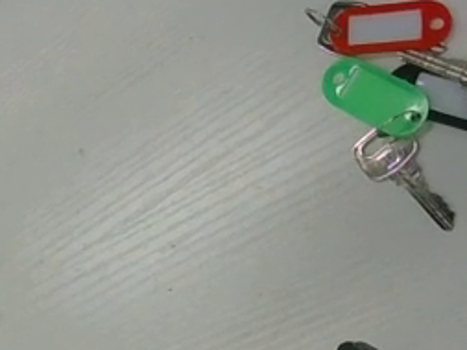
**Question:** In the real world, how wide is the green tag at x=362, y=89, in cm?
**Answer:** 2.3

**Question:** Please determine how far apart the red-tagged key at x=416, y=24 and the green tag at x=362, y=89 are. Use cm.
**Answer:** 3.4

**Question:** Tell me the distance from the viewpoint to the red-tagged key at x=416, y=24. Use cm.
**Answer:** 30.2

